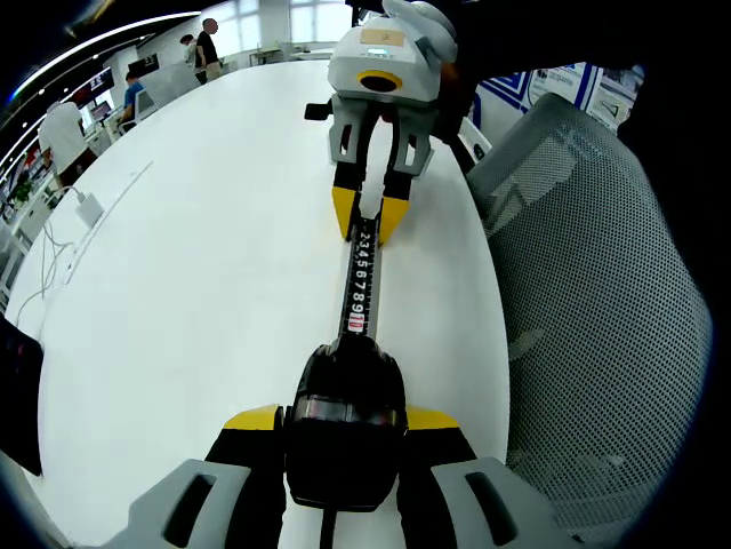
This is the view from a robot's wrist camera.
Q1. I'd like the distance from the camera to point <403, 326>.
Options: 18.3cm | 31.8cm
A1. 18.3cm

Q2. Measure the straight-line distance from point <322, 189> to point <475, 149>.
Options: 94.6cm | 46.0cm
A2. 46.0cm

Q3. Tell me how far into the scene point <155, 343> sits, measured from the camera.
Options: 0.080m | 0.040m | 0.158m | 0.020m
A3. 0.158m

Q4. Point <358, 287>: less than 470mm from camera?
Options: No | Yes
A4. Yes

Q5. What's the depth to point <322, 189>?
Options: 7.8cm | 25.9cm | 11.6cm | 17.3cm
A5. 25.9cm

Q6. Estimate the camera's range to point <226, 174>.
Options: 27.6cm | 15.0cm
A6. 27.6cm

